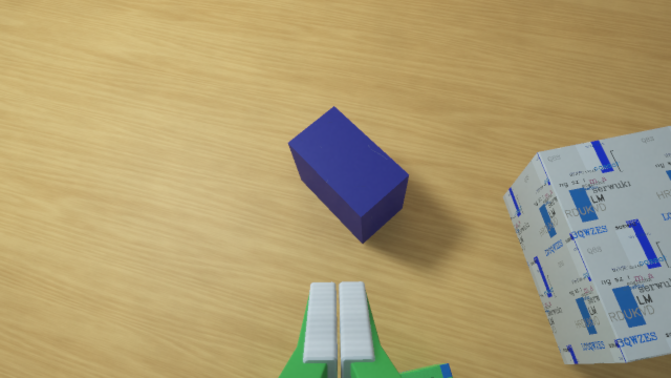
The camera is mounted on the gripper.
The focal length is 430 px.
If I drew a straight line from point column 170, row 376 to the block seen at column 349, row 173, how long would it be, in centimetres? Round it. 20 centimetres or so.
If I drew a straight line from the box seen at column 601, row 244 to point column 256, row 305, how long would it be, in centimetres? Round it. 24 centimetres or so.
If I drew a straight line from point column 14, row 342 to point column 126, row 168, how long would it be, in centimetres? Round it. 16 centimetres or so.
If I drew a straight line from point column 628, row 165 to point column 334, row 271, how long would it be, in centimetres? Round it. 21 centimetres or so.
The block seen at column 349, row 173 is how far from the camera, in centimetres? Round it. 29 centimetres, roughly.
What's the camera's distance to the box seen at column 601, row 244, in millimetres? About 249 millimetres from the camera.
